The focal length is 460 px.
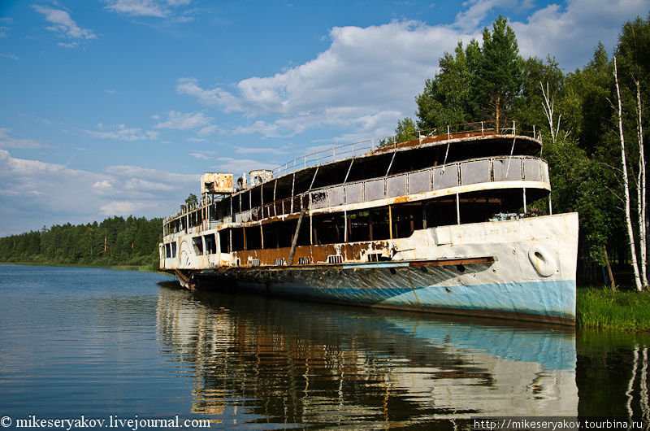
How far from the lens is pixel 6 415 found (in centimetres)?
757

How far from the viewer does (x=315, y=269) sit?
20312 millimetres

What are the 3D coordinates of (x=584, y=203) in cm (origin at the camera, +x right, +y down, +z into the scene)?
(1207, -55, 2119)

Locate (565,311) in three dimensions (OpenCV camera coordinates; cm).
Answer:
(752, 298, 1423)

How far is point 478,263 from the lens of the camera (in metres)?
15.2

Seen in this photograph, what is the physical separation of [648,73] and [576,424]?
68.6 feet

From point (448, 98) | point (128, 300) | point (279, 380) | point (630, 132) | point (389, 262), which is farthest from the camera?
point (448, 98)

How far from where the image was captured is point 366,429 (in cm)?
664

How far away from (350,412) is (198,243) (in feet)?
96.1

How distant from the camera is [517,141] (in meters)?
17.9

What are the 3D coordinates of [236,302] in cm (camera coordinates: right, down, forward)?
(-500, 491, 2561)

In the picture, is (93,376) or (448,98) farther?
(448,98)

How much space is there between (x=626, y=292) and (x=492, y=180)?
812cm

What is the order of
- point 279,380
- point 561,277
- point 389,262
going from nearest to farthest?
point 279,380
point 561,277
point 389,262

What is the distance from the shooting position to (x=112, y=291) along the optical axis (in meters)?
37.2

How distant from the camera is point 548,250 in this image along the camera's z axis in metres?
14.1

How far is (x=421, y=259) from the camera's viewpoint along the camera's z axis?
55.6ft

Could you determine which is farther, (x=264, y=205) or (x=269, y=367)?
(x=264, y=205)

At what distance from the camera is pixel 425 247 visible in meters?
16.9

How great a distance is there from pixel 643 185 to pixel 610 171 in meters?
4.68

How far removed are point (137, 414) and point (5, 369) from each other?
5322mm

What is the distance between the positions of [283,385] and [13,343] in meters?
10.1

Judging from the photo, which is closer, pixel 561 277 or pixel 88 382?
pixel 88 382
